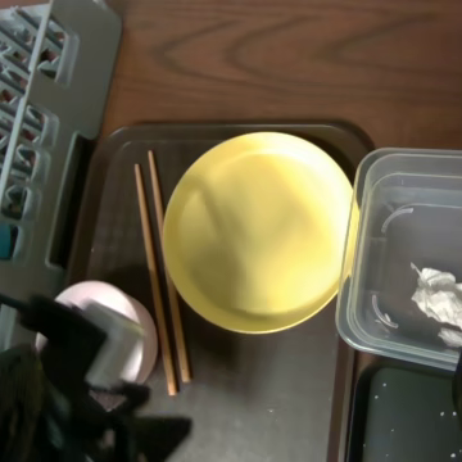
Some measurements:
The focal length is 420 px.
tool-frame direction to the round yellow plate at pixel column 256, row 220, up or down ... Down.
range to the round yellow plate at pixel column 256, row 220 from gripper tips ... 12.2 inches.
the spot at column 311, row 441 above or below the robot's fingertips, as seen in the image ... Below.
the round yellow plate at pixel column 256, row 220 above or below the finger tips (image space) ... Above.
